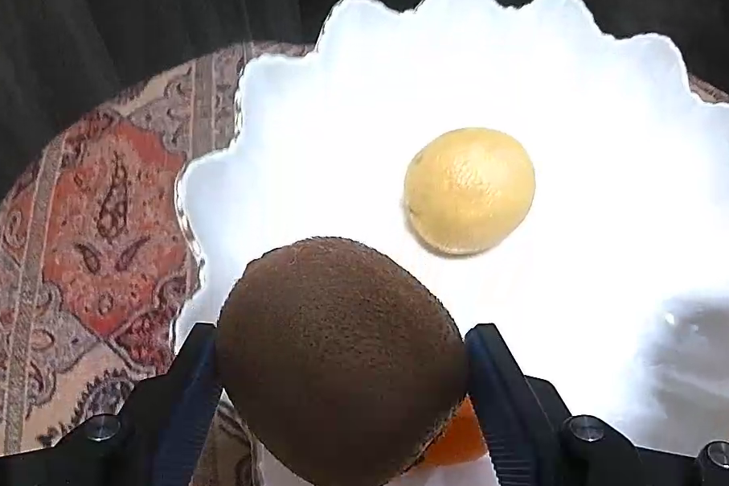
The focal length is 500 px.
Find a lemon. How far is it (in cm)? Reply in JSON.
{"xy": [468, 191], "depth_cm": 19.8}
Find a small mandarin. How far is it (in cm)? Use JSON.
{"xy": [459, 438], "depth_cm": 16.1}
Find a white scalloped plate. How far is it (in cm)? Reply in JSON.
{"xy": [632, 158], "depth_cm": 24.1}
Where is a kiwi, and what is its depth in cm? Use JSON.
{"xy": [342, 368], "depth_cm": 9.0}
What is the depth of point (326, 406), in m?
0.09
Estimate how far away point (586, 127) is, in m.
0.25
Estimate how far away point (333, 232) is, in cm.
22.6
